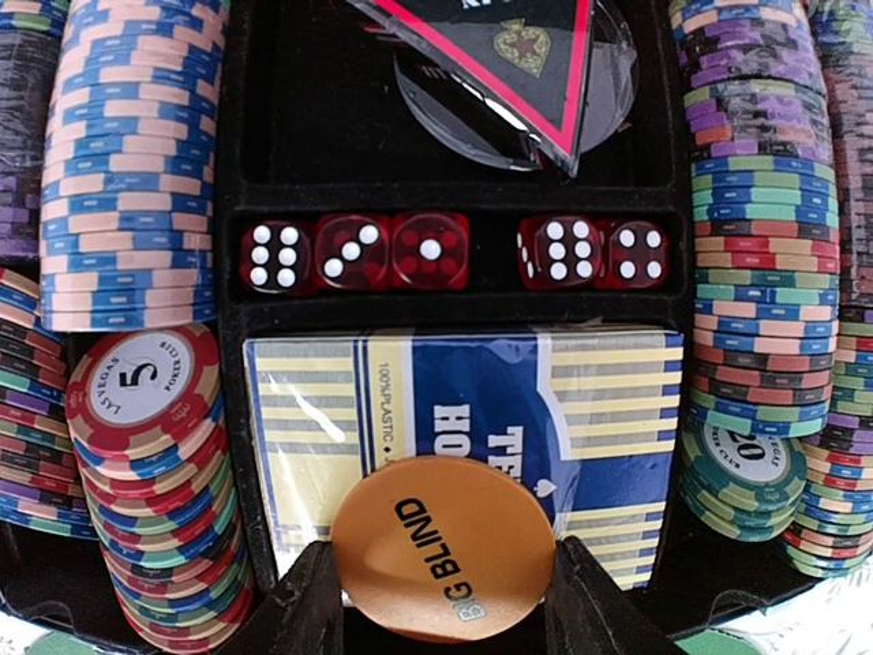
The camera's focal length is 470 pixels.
(1) Where is the orange disc located with respect to the camera? Answer as x, y, z in centimetres, with axes x forward, y right, z up.
Solution: 8.8, 0.1, -4.5
